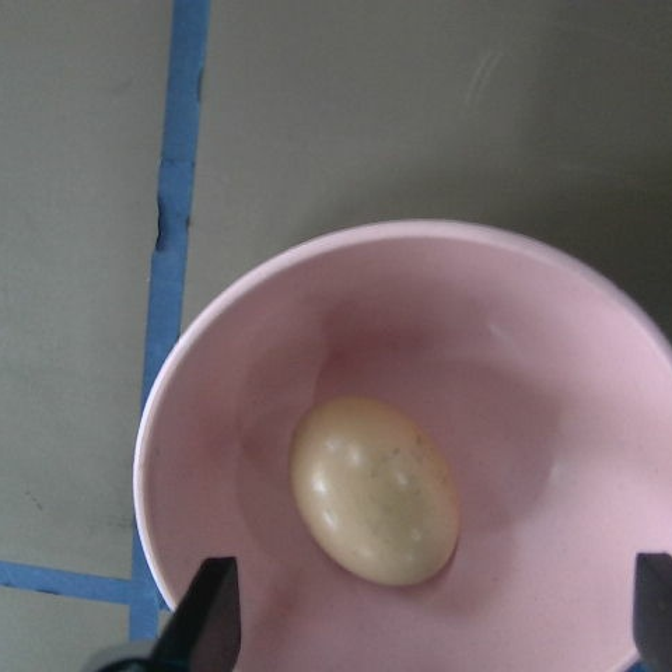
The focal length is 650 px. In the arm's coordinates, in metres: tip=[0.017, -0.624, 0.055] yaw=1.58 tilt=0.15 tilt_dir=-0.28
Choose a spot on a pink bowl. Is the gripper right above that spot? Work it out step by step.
Pink bowl: pixel (553, 398)
Spot straight below the gripper: (429, 531)
Error right in the picture: about 0.036 m
Error up in the picture: about 0.032 m
Picture right, in the arm's axes = (cos(yaw), sin(yaw)) = (cos(1.58), sin(1.58)) = (-0.009, 1.000)
Picture up, in the arm's axes = (-sin(yaw), cos(yaw)) = (-1.000, -0.009)
Move = error right * picture right + error up * picture up = 0.036 * (-0.009, 1.000) + 0.032 * (-1.000, -0.009) = (-0.032, 0.036) m
New position = tip + move = (0.017, -0.624) + (-0.032, 0.036) = (-0.015, -0.588) m
Length of the move = sqrt((-0.032)^2 + 0.036^2) = 0.048 m
Lined up (within 0.02 m)? 0.048 >= 0.02, so no
